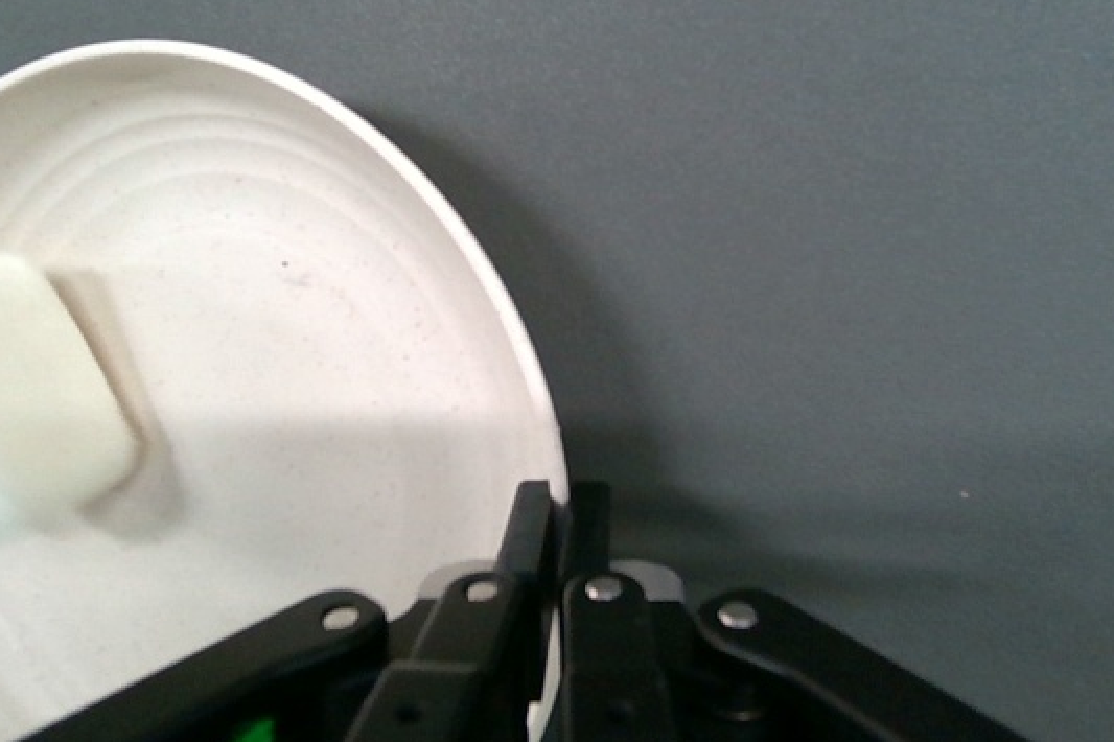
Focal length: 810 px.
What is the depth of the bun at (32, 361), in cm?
17.7
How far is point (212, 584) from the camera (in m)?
0.190
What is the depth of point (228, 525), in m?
0.188
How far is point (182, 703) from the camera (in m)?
0.095
